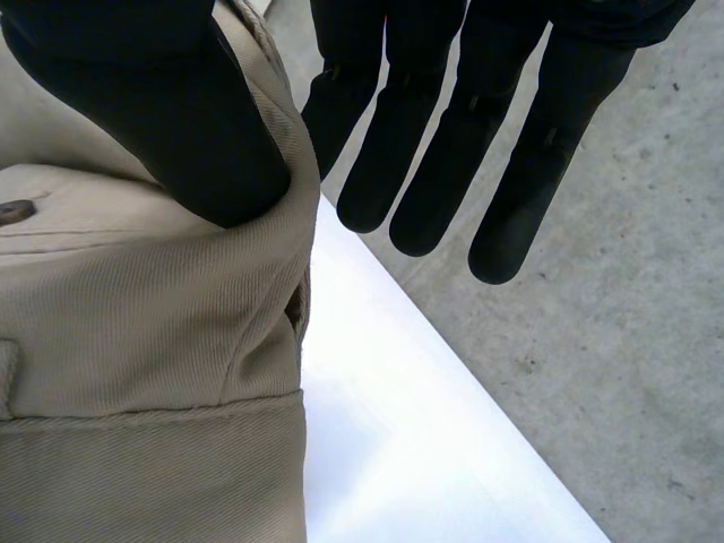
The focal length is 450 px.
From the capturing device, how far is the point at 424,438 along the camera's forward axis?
1.618 ft

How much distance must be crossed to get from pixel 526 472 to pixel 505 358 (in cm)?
15.1

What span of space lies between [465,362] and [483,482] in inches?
7.87

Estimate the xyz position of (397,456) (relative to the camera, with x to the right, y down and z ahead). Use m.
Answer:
(0.041, 0.193, 0.455)

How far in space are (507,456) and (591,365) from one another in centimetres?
15.9

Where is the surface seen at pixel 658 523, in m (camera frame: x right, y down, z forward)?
(0.362, 0.308, 0.532)

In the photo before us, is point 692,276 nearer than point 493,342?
Yes

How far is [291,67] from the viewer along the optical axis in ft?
2.728

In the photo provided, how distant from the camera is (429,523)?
42.0cm

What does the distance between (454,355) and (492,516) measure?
219 mm

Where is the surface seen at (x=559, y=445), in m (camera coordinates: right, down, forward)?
(0.271, 0.239, 0.596)

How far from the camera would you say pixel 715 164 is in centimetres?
49.1

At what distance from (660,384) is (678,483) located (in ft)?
0.382

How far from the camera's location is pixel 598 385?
56.6 cm

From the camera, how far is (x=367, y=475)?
41.8 centimetres

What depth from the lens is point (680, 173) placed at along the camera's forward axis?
51.0 cm

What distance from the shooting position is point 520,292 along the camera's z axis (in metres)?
0.620

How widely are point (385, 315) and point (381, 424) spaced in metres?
0.173

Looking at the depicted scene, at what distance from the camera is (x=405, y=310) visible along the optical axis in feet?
2.118

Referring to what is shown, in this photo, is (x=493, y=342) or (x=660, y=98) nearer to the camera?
(x=660, y=98)
